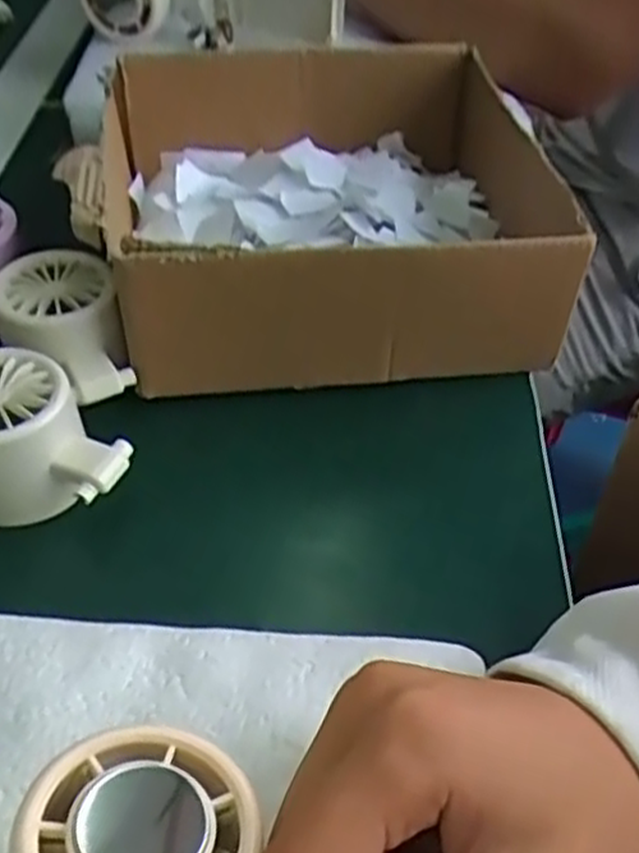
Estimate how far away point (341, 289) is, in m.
0.401
